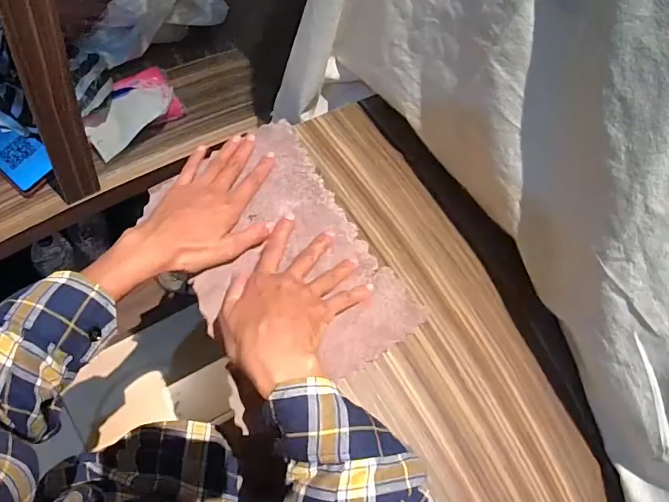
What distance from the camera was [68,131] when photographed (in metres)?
0.445

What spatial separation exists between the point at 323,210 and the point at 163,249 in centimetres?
16.8

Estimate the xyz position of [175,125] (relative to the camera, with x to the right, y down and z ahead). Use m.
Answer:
(-0.227, -0.190, 0.657)

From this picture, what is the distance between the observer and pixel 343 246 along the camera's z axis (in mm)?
462

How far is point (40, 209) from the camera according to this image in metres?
0.548

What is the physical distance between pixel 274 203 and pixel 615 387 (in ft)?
1.243

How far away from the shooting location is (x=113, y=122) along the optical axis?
0.590 meters

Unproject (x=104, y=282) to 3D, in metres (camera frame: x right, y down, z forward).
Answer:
(-0.178, 0.023, 0.337)

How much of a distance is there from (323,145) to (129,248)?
0.807 ft

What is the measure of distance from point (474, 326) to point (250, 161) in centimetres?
28.1

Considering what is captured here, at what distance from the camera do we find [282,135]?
50.6cm

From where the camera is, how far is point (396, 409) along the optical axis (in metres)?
0.408

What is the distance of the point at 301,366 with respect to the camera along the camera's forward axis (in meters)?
0.317

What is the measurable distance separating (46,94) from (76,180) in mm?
155

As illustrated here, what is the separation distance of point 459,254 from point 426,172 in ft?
0.353

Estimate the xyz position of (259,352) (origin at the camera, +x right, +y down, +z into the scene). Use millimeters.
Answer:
(-52, 71, 320)

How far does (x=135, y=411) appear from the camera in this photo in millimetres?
1005

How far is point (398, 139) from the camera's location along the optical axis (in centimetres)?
54.7
